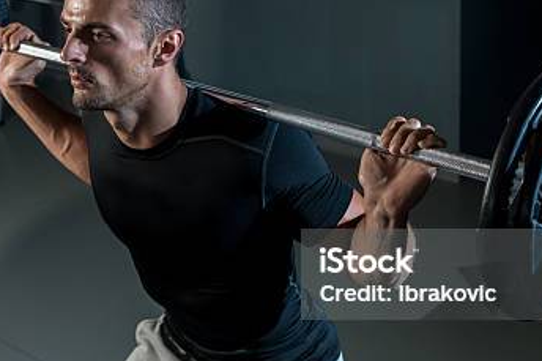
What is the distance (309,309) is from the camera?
166cm

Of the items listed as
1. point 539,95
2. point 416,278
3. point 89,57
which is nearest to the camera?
point 539,95

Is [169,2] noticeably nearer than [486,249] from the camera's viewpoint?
No

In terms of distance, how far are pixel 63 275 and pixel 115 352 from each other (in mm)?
446

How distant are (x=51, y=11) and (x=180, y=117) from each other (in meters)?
3.15

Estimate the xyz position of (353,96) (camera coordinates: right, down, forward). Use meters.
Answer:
(0.26, -0.27, 3.70)

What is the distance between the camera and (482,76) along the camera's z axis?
138 inches

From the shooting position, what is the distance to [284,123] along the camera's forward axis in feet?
4.88

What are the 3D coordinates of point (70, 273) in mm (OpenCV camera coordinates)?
(-547, 253, 3123)

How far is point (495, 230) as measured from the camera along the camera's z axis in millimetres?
1158

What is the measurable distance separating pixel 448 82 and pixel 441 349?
1.01 metres

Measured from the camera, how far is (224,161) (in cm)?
151

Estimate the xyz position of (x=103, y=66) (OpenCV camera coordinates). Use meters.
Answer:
(-0.21, -0.14, 1.46)

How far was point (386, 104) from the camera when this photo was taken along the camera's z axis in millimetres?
3643

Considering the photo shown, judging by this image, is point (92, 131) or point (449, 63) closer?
point (92, 131)

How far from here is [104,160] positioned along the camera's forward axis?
1611 millimetres

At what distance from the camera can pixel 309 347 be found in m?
1.61

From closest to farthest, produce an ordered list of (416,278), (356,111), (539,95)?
(539,95), (416,278), (356,111)

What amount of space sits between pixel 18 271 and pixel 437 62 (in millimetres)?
1372

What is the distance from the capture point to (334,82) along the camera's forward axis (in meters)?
3.73

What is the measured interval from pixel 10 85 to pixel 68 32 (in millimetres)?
417

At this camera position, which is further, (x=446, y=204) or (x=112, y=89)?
(x=446, y=204)

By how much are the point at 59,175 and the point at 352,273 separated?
2451 millimetres
